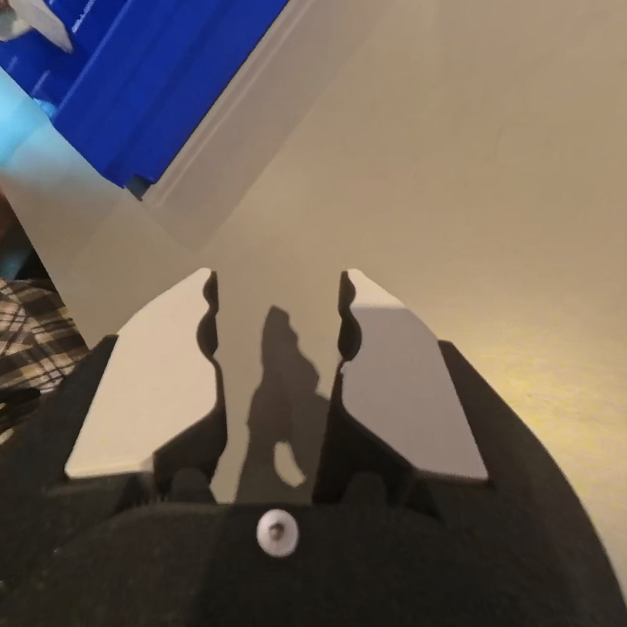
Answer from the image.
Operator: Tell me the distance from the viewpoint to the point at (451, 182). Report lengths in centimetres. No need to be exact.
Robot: 21cm.
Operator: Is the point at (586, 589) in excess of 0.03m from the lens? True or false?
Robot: True.
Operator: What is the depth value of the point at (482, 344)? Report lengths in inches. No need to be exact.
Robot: 8in.
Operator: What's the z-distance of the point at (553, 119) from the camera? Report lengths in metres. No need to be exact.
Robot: 0.20m.
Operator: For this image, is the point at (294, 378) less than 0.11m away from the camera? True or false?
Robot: False.
